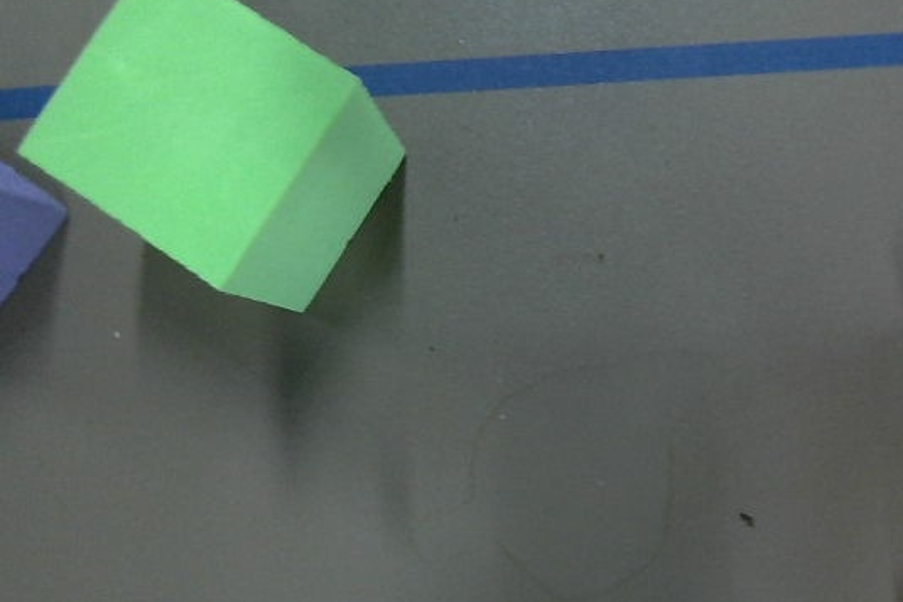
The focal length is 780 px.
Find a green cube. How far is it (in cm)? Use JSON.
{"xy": [215, 135], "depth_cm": 18.3}
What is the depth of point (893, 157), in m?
0.236
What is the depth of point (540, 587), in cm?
23.7
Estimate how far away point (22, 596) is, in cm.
24.3
